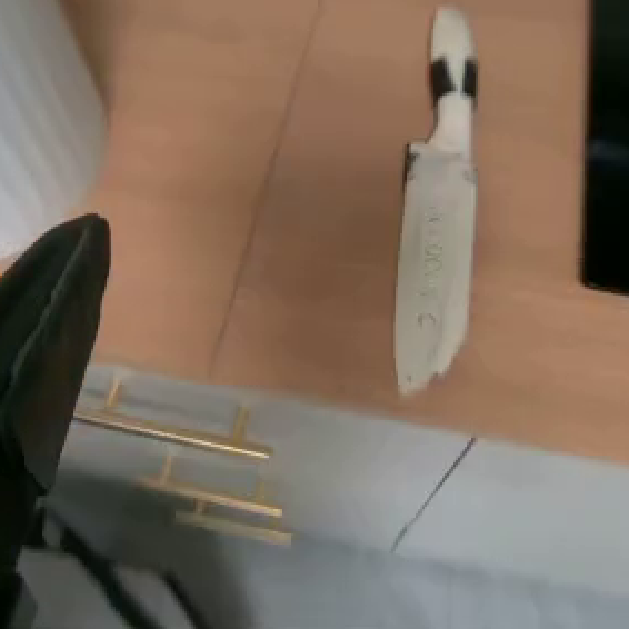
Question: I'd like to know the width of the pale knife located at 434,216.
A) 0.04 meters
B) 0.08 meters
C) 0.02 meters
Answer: A

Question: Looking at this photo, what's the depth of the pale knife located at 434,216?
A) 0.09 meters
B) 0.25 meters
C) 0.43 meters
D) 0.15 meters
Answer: C

